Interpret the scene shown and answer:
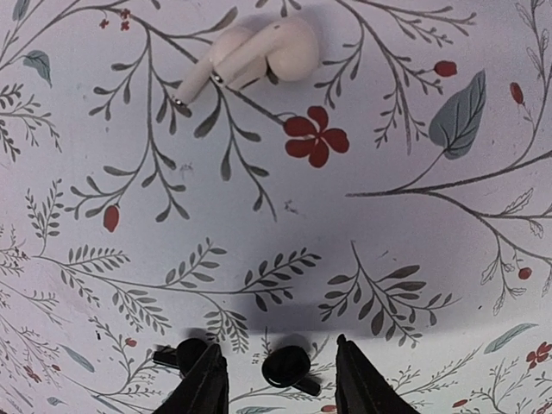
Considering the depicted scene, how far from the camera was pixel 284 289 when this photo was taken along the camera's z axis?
0.326ft

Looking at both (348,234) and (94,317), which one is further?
(94,317)

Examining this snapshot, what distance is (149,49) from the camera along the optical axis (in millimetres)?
84

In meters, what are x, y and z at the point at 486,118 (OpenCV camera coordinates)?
(0.070, -0.029, 0.079)

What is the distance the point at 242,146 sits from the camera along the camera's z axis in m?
0.089

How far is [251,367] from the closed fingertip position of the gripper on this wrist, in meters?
0.026

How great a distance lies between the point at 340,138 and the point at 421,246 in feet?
0.149

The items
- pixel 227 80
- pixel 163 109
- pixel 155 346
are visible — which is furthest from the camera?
pixel 155 346

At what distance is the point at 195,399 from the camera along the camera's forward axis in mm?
60

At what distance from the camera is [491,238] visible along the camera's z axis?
0.288ft

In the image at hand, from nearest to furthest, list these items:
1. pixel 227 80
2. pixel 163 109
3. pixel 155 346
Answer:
1. pixel 227 80
2. pixel 163 109
3. pixel 155 346

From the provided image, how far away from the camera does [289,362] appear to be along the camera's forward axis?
10.0 centimetres

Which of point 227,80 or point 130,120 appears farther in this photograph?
point 130,120

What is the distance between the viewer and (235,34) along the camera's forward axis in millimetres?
69

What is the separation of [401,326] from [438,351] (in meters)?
0.026

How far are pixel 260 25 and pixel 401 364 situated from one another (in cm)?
13.7

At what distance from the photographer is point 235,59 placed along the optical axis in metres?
0.066

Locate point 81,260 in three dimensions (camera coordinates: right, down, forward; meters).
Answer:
(-0.085, 0.024, 0.107)

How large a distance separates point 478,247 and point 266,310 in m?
0.081

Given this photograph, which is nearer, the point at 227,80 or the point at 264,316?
the point at 227,80

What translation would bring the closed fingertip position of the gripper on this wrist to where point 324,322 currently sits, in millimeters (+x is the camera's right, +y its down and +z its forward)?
(16, -10, 8)

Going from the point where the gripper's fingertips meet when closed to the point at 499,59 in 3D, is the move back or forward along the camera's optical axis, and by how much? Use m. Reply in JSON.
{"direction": "back", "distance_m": 0.021}

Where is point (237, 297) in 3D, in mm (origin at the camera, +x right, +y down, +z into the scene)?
(-14, 33, 102)

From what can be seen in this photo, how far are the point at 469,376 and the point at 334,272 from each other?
9.4 centimetres

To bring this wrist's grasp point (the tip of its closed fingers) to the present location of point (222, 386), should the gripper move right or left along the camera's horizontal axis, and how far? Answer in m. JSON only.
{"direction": "left", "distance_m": 0.020}

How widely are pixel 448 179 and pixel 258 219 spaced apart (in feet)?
0.209

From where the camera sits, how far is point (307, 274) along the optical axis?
0.319 feet
